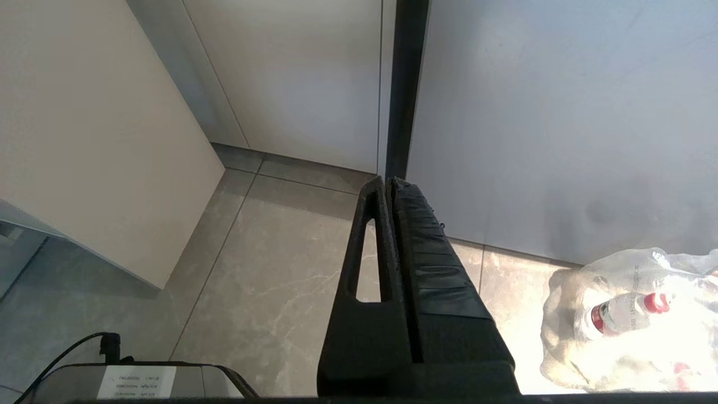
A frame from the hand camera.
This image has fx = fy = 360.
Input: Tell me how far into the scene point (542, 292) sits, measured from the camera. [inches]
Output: 27.4 in
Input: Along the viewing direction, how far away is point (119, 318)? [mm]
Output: 740 mm
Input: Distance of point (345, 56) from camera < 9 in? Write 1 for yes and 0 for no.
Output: 0
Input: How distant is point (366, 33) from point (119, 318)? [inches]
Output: 29.0 in
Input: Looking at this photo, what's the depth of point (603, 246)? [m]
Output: 0.611 m
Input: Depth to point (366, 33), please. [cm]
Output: 47.1 cm
